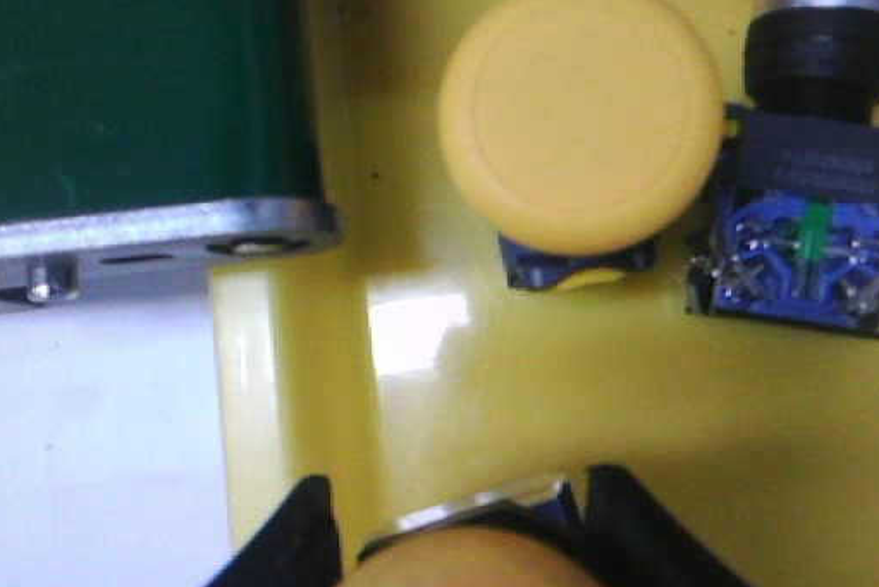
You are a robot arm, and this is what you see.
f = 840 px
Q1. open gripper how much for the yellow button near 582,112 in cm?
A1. 3.7 centimeters

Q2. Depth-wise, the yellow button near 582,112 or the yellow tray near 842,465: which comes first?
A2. the yellow button

